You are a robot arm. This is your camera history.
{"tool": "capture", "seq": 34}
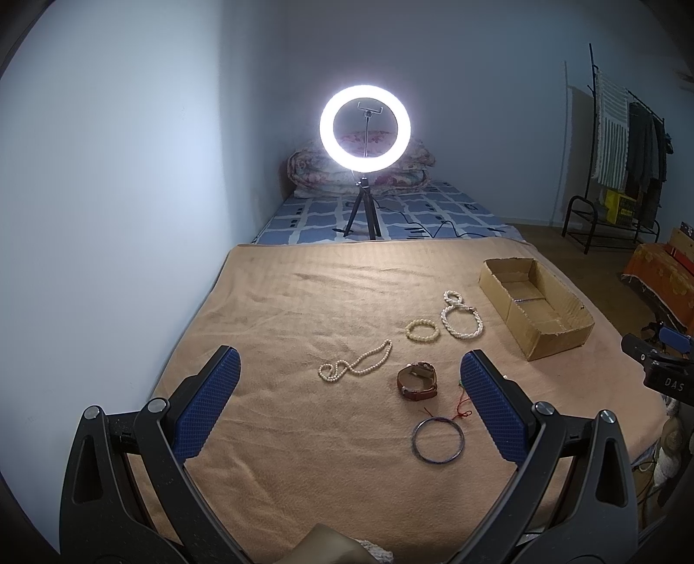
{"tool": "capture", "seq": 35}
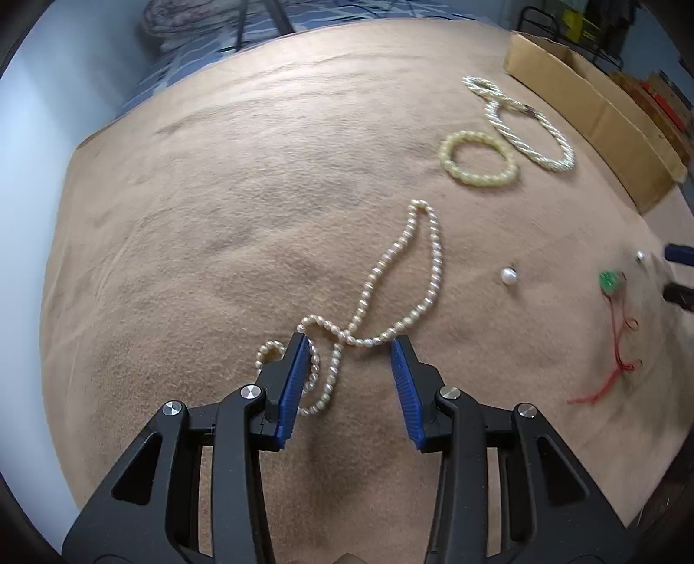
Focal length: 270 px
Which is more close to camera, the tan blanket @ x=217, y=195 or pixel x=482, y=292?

pixel x=482, y=292

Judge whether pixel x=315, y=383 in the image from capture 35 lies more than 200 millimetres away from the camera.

No

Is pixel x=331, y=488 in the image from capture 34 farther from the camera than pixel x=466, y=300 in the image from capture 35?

Yes

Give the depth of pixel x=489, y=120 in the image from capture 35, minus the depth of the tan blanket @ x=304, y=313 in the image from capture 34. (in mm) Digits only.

-336

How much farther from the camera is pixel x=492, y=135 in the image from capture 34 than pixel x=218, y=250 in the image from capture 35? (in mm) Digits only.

1394

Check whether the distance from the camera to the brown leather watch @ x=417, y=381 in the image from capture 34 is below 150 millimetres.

No

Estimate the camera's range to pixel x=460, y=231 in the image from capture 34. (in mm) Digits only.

898

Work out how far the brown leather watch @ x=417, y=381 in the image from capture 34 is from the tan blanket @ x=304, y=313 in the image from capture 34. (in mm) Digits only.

257

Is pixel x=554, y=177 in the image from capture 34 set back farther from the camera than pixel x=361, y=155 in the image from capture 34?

Yes

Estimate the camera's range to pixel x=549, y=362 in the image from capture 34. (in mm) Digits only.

358

